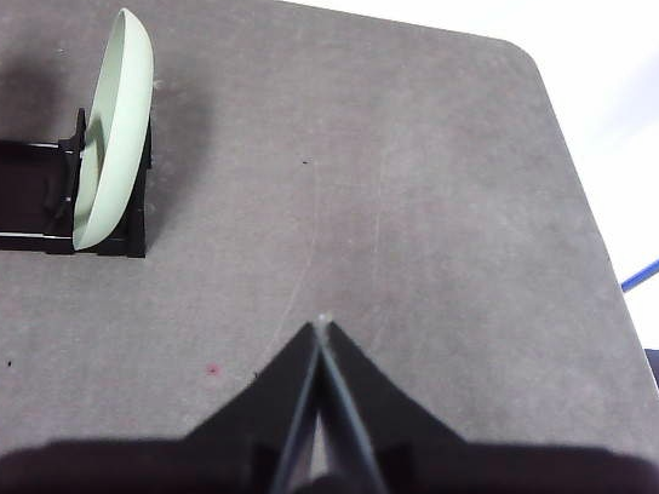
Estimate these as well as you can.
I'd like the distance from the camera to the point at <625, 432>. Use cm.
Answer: 56.4 centimetres
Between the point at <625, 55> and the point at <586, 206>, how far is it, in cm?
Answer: 29.9 centimetres
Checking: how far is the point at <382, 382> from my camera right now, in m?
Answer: 0.099 metres
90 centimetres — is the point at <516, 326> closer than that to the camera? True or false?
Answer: true
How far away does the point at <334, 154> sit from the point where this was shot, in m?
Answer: 0.650 metres
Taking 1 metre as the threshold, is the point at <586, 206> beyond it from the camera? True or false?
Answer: false
